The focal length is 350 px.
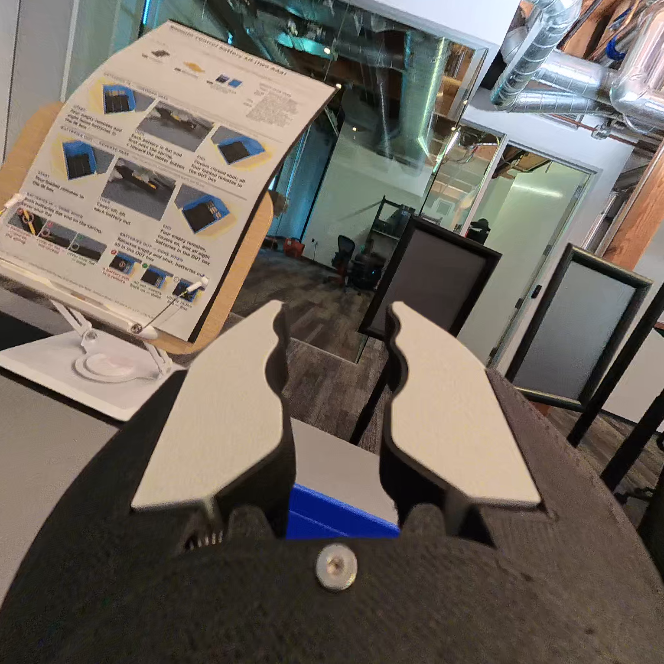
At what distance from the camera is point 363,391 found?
254.8 cm

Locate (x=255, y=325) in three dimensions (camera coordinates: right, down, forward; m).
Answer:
(-0.024, -0.002, 0.112)

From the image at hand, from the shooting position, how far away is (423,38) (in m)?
3.12

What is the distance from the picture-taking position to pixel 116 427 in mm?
444

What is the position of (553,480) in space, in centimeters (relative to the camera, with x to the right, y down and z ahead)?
(4.2, 2.8, 6.5)

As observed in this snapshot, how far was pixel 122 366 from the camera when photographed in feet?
1.77

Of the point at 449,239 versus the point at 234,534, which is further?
the point at 449,239

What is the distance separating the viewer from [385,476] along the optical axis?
7.8 centimetres

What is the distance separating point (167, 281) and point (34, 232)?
0.18 metres

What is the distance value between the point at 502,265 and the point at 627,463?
258.1 centimetres

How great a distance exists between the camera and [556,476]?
0.07m

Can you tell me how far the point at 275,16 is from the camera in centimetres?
350.7

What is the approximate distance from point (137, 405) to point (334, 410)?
5.626 ft

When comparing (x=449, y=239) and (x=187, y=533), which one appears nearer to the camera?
(x=187, y=533)

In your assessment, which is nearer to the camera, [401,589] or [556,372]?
[401,589]

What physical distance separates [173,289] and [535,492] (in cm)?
42.8

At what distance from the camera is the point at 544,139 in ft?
10.82
